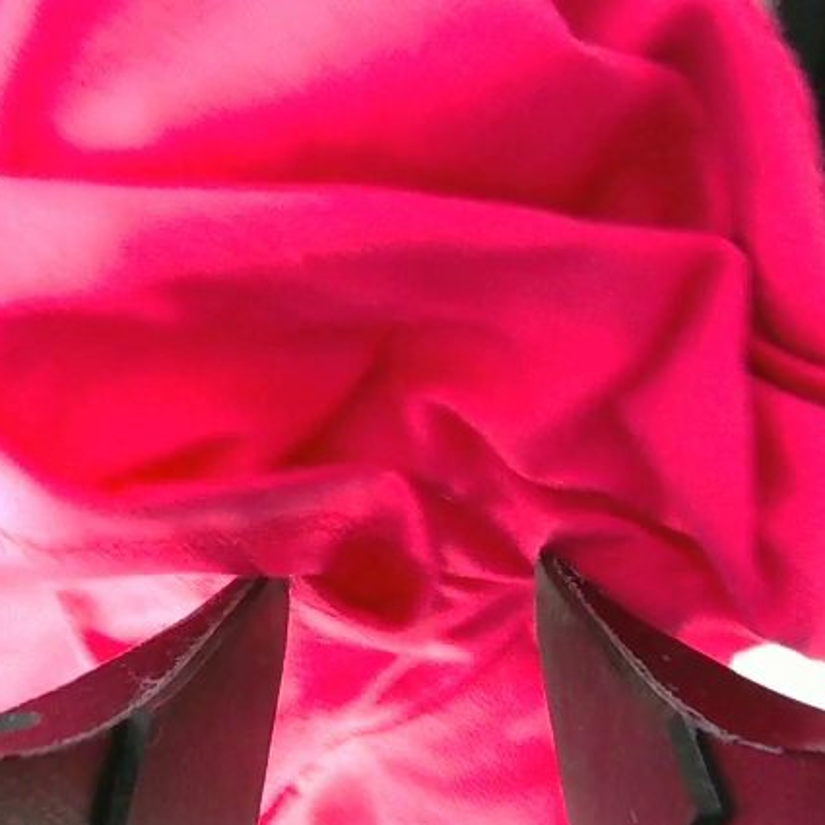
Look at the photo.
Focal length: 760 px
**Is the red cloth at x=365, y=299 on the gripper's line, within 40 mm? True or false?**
false

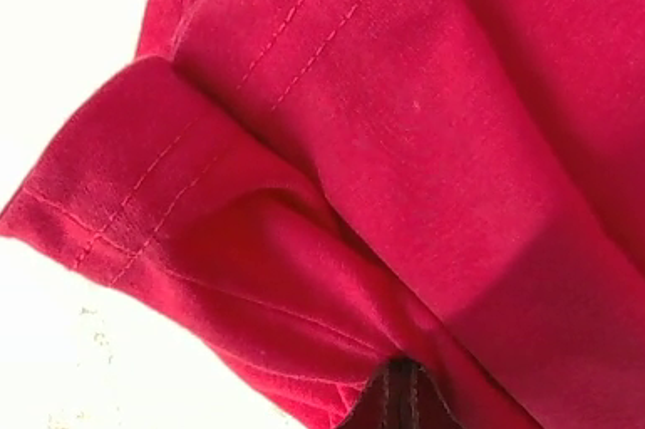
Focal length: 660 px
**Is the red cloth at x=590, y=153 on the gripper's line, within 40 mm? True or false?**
false

